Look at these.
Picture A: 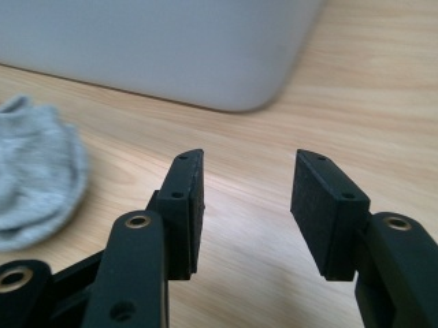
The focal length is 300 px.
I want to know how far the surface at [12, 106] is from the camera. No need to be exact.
17 centimetres
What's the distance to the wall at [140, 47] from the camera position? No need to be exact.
17 centimetres
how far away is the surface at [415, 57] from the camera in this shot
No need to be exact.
21 centimetres
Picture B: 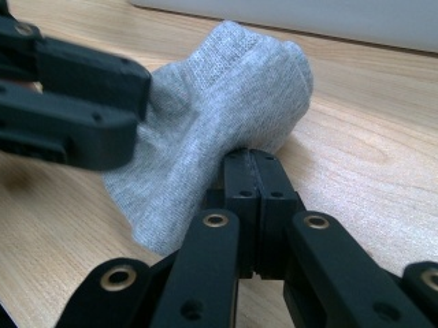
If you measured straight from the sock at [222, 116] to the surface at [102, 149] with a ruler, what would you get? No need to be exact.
4 centimetres
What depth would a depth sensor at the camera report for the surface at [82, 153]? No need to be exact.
9 centimetres
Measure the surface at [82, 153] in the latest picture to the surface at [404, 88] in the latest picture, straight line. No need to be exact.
14 centimetres
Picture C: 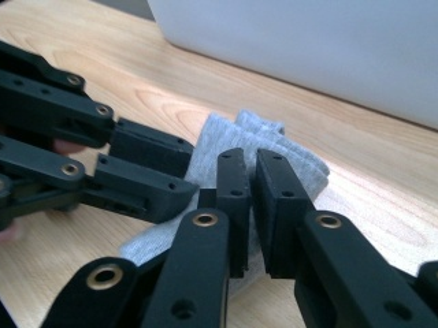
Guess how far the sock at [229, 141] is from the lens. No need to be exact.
10 centimetres
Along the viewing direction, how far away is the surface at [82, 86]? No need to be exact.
14 centimetres
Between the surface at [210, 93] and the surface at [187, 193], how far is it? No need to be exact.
12 centimetres
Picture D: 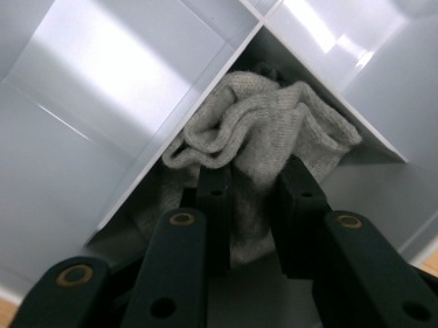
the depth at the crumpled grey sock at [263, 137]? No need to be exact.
8 centimetres
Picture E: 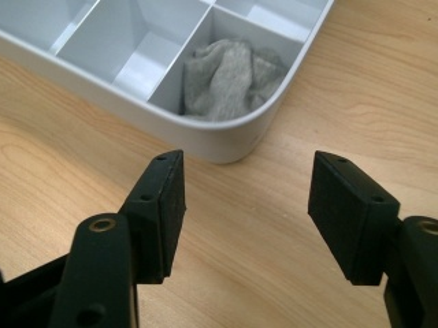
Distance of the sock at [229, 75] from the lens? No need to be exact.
18 centimetres
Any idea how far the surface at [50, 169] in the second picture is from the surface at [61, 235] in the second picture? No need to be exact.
4 centimetres
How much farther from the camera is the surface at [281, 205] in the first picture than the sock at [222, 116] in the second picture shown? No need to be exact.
6 centimetres
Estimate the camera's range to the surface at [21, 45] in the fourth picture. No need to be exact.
11 centimetres
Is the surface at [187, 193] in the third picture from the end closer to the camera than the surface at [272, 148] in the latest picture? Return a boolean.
true
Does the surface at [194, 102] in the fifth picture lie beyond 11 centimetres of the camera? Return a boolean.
true
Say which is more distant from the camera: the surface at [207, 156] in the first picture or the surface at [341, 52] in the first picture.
the surface at [341, 52] in the first picture
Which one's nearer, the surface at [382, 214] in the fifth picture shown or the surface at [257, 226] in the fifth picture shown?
the surface at [382, 214] in the fifth picture shown
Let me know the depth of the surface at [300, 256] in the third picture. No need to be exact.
7 centimetres
